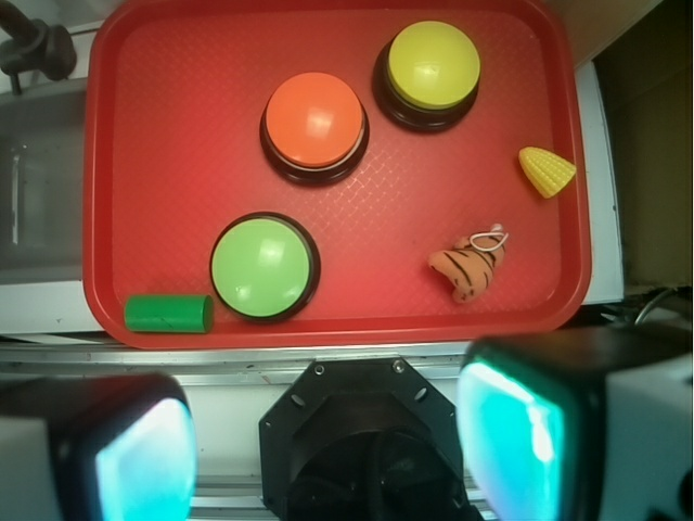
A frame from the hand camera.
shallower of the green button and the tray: the green button
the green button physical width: 70 millimeters
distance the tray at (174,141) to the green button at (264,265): 138 millimeters
